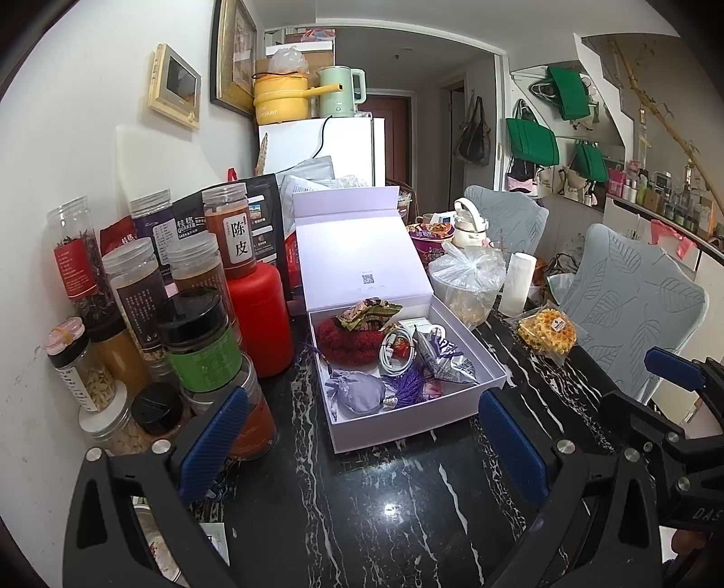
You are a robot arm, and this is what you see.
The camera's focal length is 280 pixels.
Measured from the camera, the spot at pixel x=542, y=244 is 2.09 m away.
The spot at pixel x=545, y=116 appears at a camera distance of 1.51 m.
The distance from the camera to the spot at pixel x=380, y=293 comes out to 0.48 m.
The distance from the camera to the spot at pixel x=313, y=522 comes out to 0.22 m.
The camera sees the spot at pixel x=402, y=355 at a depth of 0.41 m.
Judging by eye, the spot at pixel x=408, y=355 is 0.41 m from the camera.
